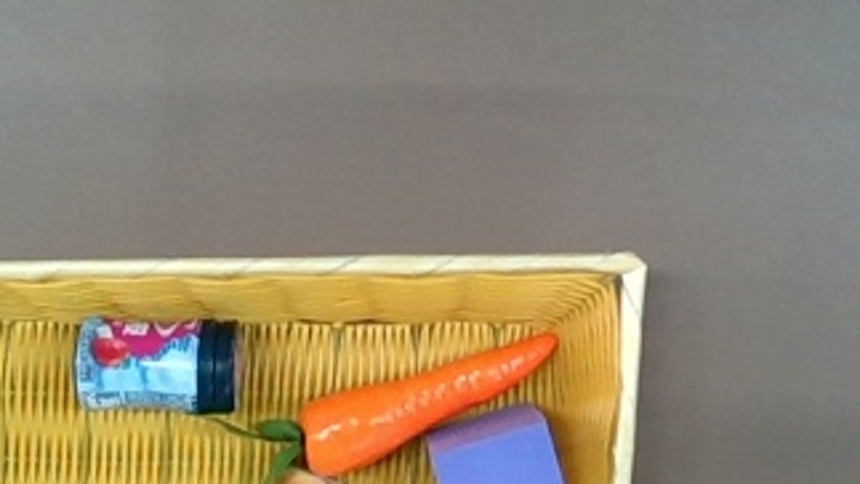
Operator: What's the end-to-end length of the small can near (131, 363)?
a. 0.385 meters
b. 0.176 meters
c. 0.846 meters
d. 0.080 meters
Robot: d
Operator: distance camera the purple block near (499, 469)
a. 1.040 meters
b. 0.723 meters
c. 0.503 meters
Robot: c
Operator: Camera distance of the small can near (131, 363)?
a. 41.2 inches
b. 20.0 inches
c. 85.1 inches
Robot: b
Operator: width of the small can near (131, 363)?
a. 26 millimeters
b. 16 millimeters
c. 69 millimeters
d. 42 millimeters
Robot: d
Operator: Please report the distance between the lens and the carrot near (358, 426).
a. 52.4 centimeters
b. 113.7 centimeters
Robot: a
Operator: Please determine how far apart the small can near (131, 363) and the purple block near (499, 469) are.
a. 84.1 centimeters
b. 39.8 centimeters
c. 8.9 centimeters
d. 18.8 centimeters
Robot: d
